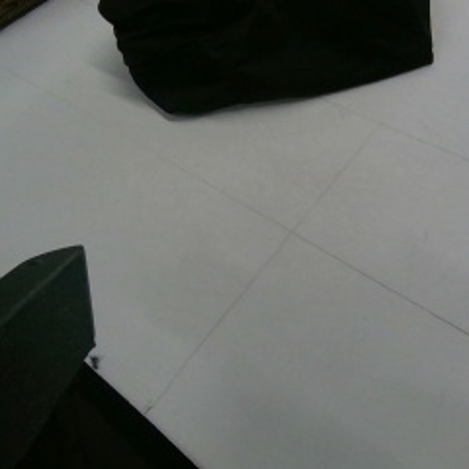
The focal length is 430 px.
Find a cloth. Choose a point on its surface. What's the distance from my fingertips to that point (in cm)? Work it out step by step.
Where the fingertips would meet: at (288, 259), depth ≈ 11.2 cm
Cloth: at (272, 45), depth ≈ 25.9 cm
Ahead = object depth - fingertip depth = 25.9 - 11.2 = 14.7 cm
Right of the fingertips ≈ 0.2 cm
Down from the fingertips ≈ -12.2 cm
Distance = √(ahead² + right² + down²) = √(14.7² + 0.2² + (-12.2)²) = 19.1 cm
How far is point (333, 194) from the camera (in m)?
0.231
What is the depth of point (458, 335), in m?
0.185
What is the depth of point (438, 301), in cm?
19.4
